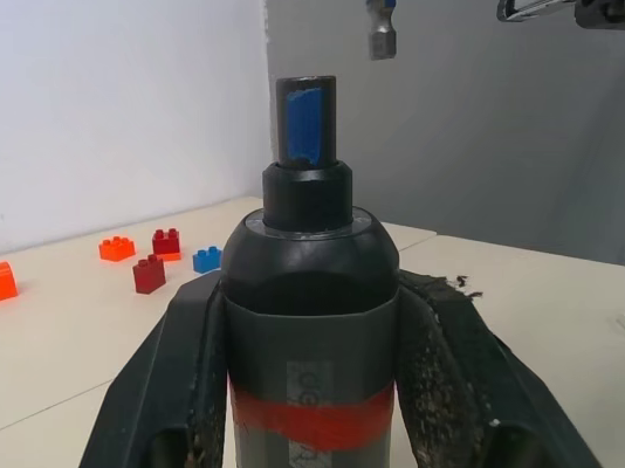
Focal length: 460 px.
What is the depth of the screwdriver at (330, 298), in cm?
8.1
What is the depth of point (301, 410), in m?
0.081
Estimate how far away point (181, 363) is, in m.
0.067
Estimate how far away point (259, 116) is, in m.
0.863
